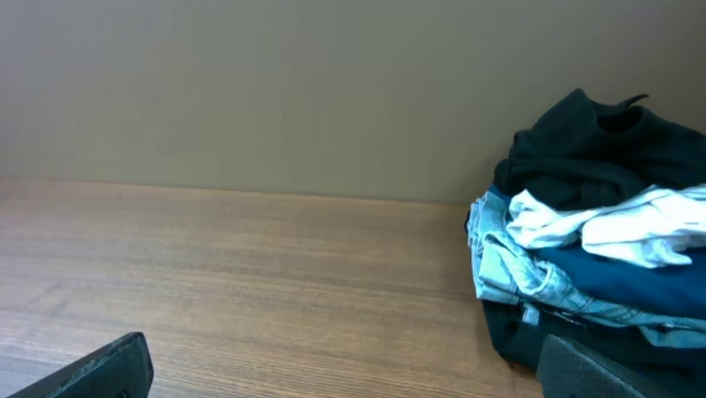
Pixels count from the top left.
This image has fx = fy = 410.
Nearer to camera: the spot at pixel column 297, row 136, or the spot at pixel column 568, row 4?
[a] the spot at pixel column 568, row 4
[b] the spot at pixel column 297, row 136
[a] the spot at pixel column 568, row 4
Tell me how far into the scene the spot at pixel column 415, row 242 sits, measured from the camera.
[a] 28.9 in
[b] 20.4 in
[b] 20.4 in
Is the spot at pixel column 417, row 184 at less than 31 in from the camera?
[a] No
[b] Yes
[b] Yes
